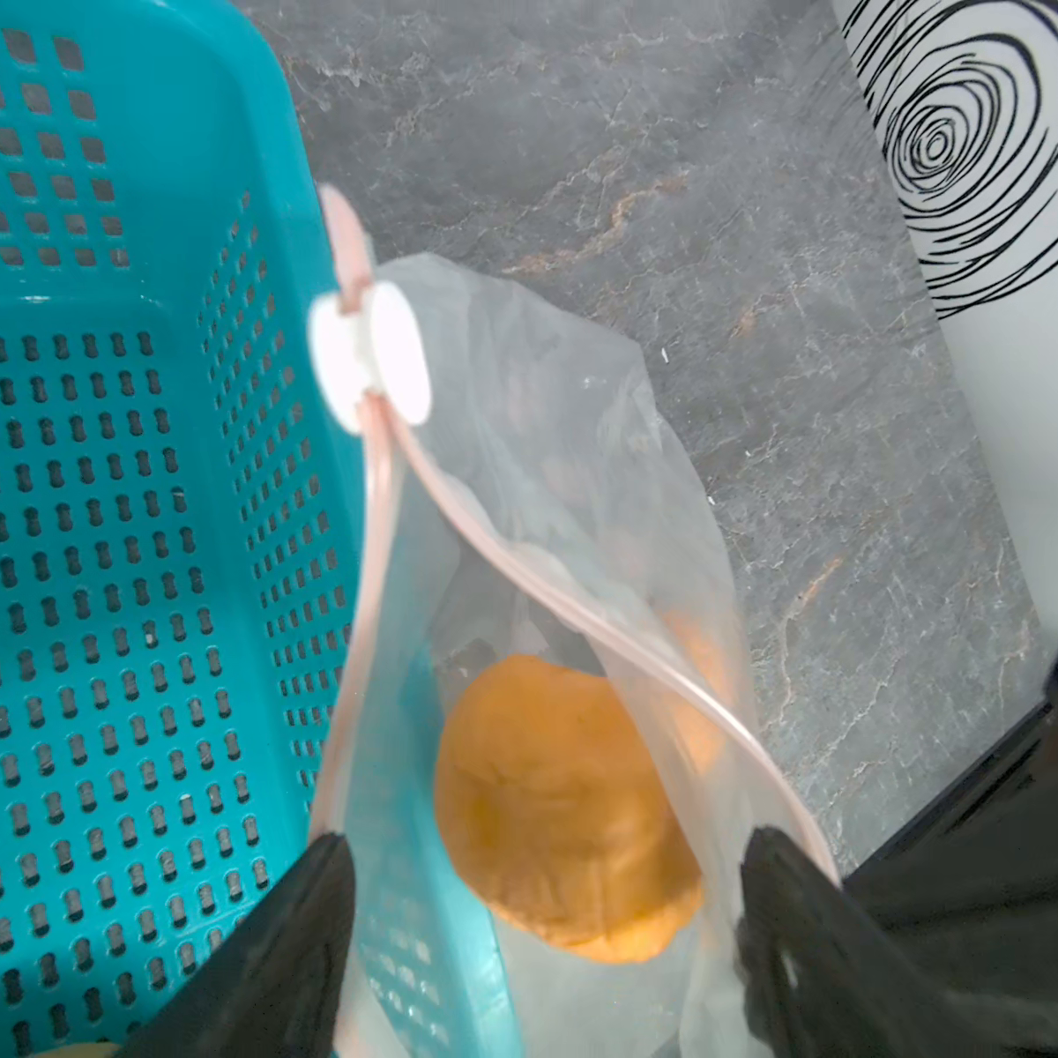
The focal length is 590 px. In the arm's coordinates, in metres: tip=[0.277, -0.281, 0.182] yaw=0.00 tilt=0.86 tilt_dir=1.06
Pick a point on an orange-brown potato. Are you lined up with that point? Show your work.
Orange-brown potato: at (555, 807)
Going straight down, the gripper lands at: (334, 765)
Gap right in the image ≈ 0.017 m
Gap up in the image ≈ 0.004 m
Image right, in the arm's axes = (cos(yaw), sin(yaw)) = (cos(0.00), sin(0.00)) = (1.000, 0.000)
Image up, in the arm's axes = (-sin(yaw), cos(yaw)) = (0.000, 1.000)
Move = gap right × image right + gap up × image up = 0.017 × (1.000, 0.000) + 0.004 × (0.000, 1.000) = (0.017, 0.004) m
Goal = tip + move = (0.277, -0.281) + (0.017, 0.004) = (0.294, -0.277) m
Distance to move = √(0.017² + 0.004²) = 0.017 m
Lined up (within 0.02 m)? 0.017 < 0.02, so yes
